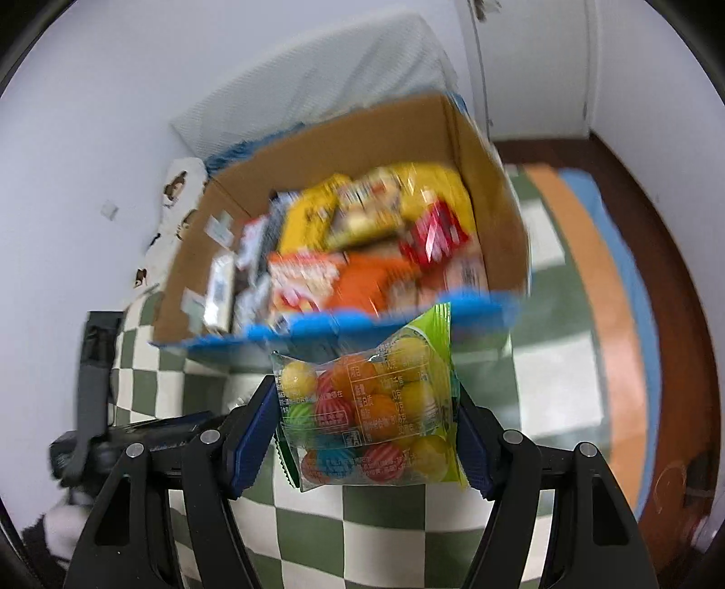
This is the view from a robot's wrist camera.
What's the distance from my viewpoint to the point at (174, 152), in cm? 109.2 centimeters
Find the depth of the point at (479, 248). Use cm. 25.7 centimeters
The point at (507, 110) farther than the point at (533, 332) by, in cm? 108.1 centimeters
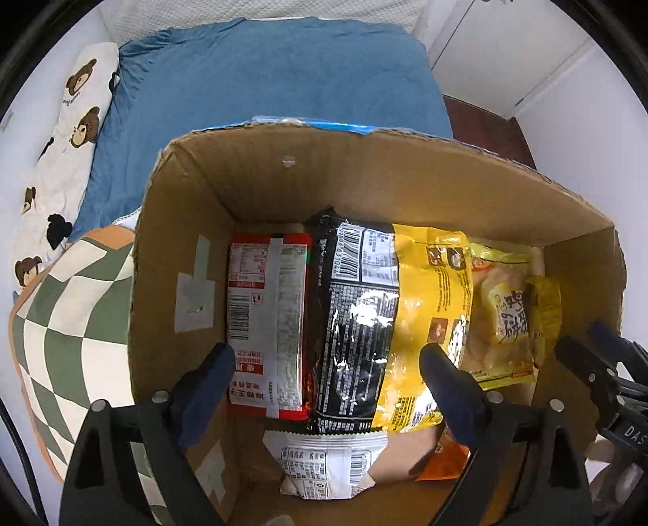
What's the distance from my viewpoint to the point at (283, 465), in cm? 13.3 centimeters
Find the depth of the point at (471, 110). Use cm. 128.9 centimeters
